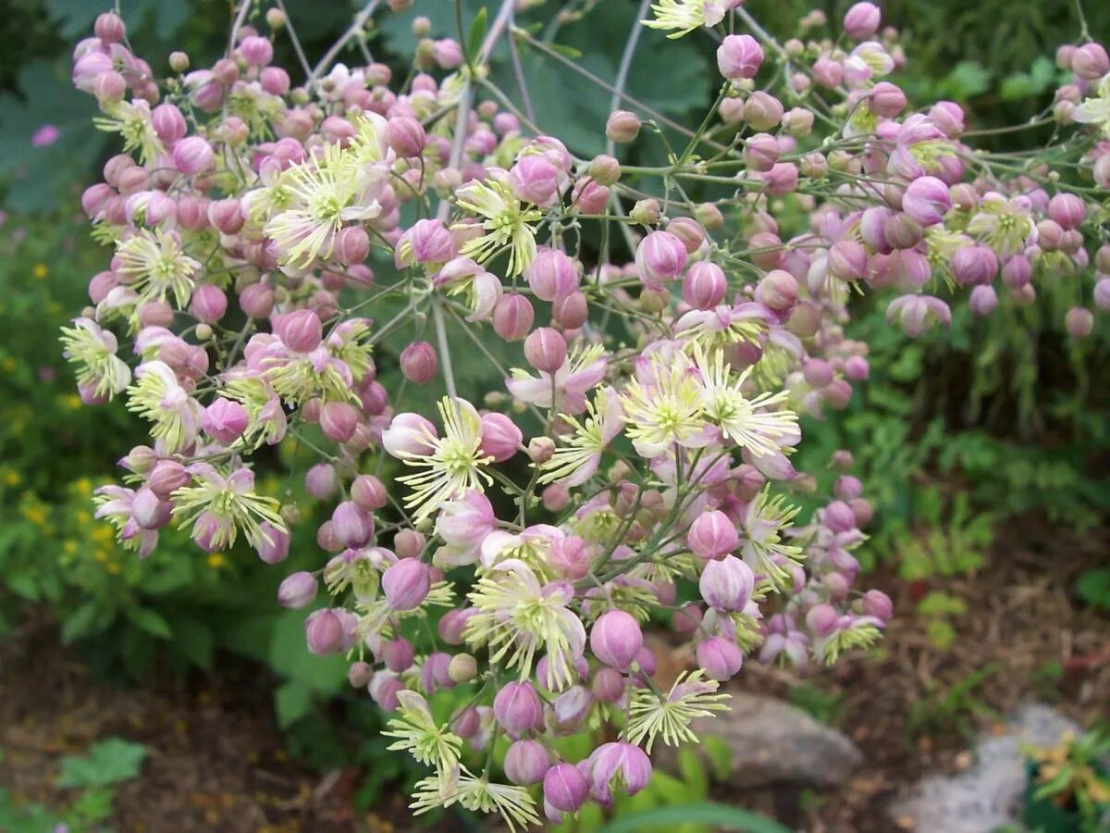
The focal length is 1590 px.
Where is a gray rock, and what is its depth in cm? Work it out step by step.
Position in the image: (779, 743)
Edges: (695, 721), (857, 765)
Size in pixels = √((857 - 695)² + (765 - 721)²) = 168 px
Real size ≈ 12.8 cm
Distance from the camera = focal length · real size / size in pixels = 1590 · 12.8 / 168 = 121.1 cm
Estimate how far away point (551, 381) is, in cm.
60.9
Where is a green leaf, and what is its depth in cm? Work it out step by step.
Position in the image: (104, 764)
Edges: (57, 777), (145, 752)
Size in pixels = √((145 - 57)² + (777 - 752)²) = 91 px
Real size ≈ 6.1 cm
Distance from the camera = focal length · real size / size in pixels = 1590 · 6.1 / 91 = 106.6 cm
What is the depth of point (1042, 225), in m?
0.669
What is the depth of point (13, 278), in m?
1.247
